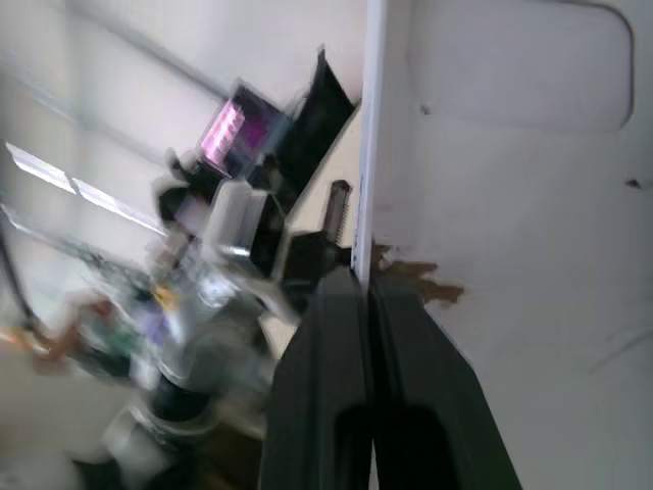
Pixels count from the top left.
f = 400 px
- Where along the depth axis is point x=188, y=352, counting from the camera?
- 28.6cm.
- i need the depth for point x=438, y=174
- Looks like 11.6cm.
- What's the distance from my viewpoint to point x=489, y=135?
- About 12.0cm.
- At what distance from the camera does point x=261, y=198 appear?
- That's 20.6cm.
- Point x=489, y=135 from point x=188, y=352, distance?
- Just about 24.6cm.
